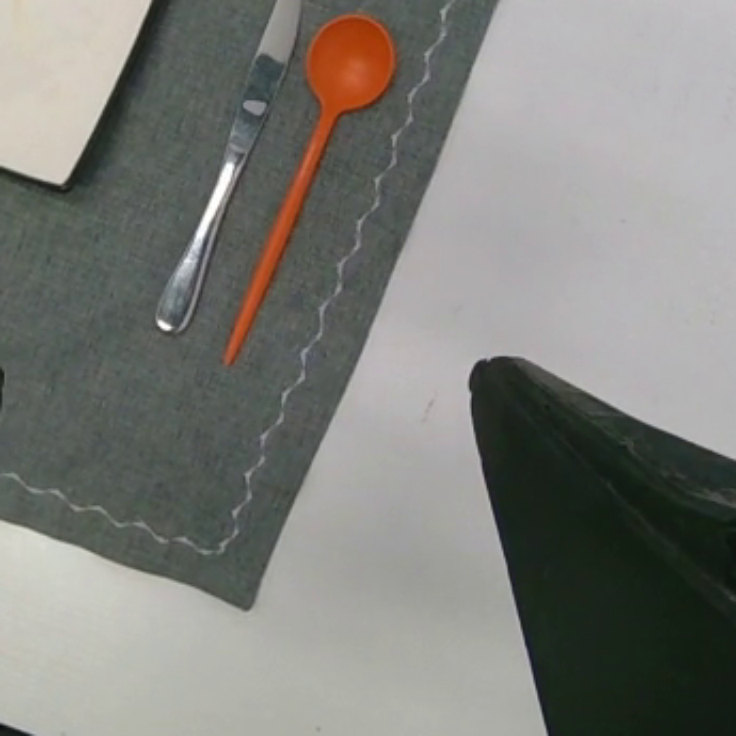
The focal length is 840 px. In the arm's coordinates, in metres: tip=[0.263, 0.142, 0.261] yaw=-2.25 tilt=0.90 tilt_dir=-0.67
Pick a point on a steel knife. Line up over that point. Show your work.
Steel knife: pixel (237, 158)
Where the gripper would land: (246, 314)
Offset right in the picture: about -0.005 m
Offset up in the picture: about 0.074 m
Picture right, in the arm's axes = (cos(yaw), sin(yaw)) = (cos(-2.25), sin(-2.25)) = (-0.628, -0.778)
Picture up, in the arm's axes = (-sin(yaw), cos(yaw)) = (0.778, -0.628)
Move = offset right * picture right + offset up * picture up = -0.005 * (-0.628, -0.778) + 0.074 * (0.778, -0.628) = (0.061, -0.043) m
New position = tip + move = (0.263, 0.142) + (0.061, -0.043) = (0.324, 0.099) m
Length of the move = sqrt(0.061^2 + (-0.043)^2) = 0.075 m
Lined up before the move (within 0.02 m)? 0.075 >= 0.02, so no
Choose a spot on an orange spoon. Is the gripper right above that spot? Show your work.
Orange spoon: pixel (353, 62)
Where the gripper would land: (246, 314)
Offset right in the picture: about 0.050 m
Offset up in the picture: about 0.118 m
Picture right, in the arm's axes = (cos(yaw), sin(yaw)) = (cos(-2.25), sin(-2.25)) = (-0.628, -0.778)
Picture up, in the arm's axes = (-sin(yaw), cos(yaw)) = (0.778, -0.628)
Move = offset right * picture right + offset up * picture up = 0.050 * (-0.628, -0.778) + 0.118 * (0.778, -0.628) = (0.060, -0.113) m
New position = tip + move = (0.263, 0.142) + (0.060, -0.113) = (0.323, 0.029) m
Length of the move = sqrt(0.060^2 + (-0.113)^2) = 0.128 m
Lined up (within 0.02 m)? 0.128 >= 0.02, so no
